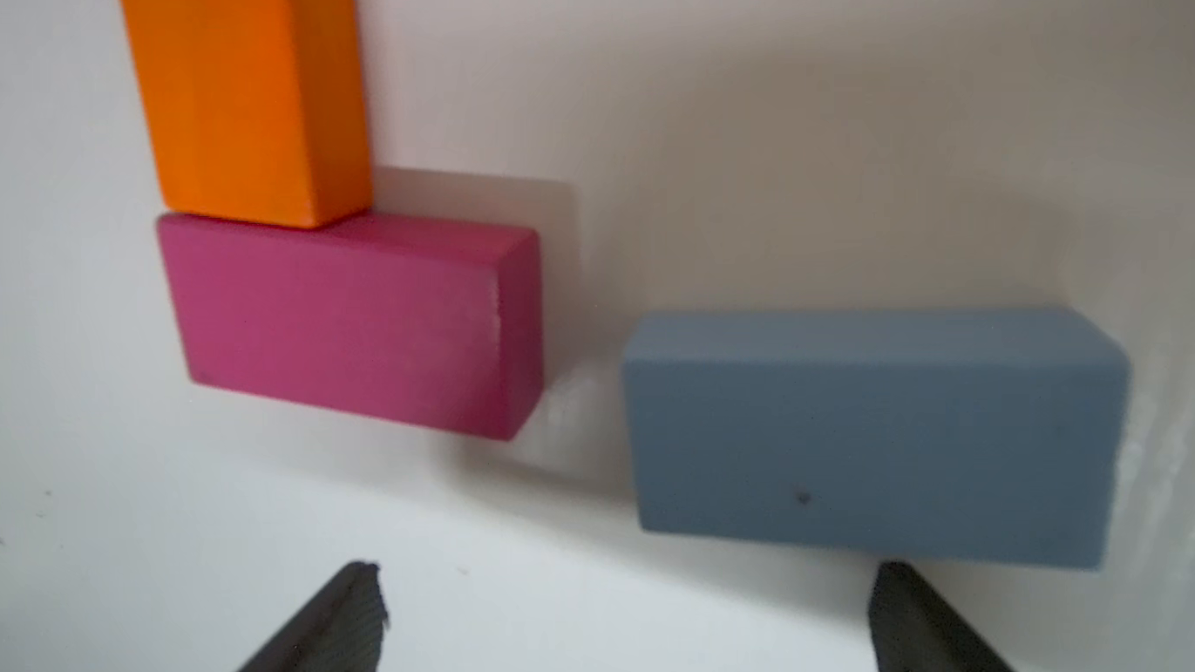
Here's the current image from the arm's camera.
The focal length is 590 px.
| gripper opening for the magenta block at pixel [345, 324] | 3 cm |
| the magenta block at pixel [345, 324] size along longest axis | 6 cm |
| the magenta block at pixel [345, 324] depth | 9 cm |
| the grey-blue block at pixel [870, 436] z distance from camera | 8 cm |
